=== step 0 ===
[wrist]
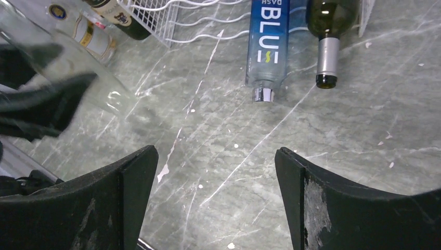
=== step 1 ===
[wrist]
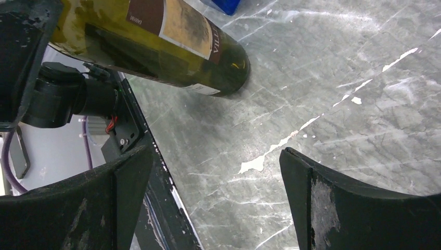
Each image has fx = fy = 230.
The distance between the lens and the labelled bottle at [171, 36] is 0.166 metres.
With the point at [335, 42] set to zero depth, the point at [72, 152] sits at 0.256 metres.
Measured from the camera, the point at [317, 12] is 0.242 metres away.
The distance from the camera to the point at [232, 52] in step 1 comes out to 0.237 metres.
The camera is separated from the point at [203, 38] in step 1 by 0.195 metres.
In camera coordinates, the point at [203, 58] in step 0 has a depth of 0.456 metres.
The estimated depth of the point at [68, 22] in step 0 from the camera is 0.441 metres.
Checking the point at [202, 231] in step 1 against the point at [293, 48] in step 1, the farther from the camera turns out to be the point at [202, 231] in step 1.
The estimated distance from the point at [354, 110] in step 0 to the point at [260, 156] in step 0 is 0.161 metres.
